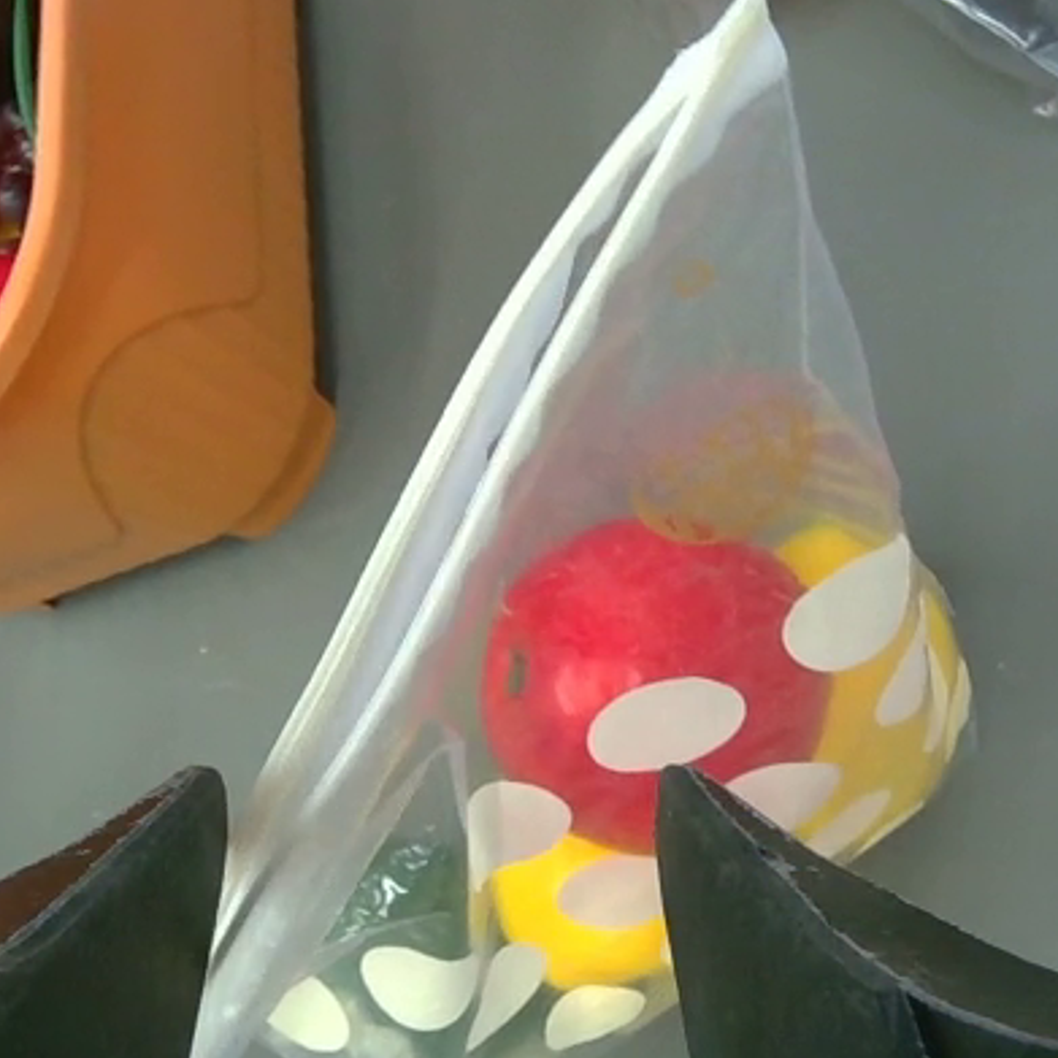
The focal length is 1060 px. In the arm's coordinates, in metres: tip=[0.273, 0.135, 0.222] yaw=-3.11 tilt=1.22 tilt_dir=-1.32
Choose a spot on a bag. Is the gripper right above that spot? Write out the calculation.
Bag: pixel (642, 564)
Spot straight below the gripper: (633, 835)
Offset right in the image ≈ 0.016 m
Offset up in the image ≈ 0.044 m
Image right, in the arm's axes = (cos(yaw), sin(yaw)) = (cos(-3.11), sin(-3.11)) = (-1.000, -0.032)
Image up, in the arm's axes = (-sin(yaw), cos(yaw)) = (0.032, -1.000)
Move = offset right × image right + offset up × image up = 0.016 × (-1.000, -0.032) + 0.044 × (0.032, -1.000) = (-0.015, -0.045) m
Target = tip + move = (0.273, 0.135) + (-0.015, -0.045) = (0.258, 0.090) m
Distance to move = √((-0.015)² + (-0.045)²) = 0.047 m
Lined up (within 0.02 m)? 0.047 ≥ 0.02, so no
